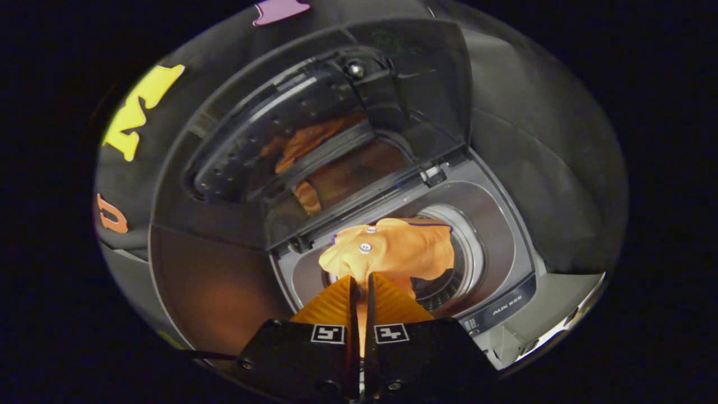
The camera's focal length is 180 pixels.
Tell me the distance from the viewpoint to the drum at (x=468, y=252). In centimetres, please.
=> I'd say 22.3 centimetres.
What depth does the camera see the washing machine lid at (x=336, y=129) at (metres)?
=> About 0.140 metres from the camera.
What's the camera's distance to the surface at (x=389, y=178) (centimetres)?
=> I'd estimate 23.2 centimetres.
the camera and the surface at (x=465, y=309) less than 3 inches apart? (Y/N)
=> N
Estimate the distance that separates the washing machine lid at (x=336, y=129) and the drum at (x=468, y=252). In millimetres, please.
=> Somewhere around 248 millimetres.
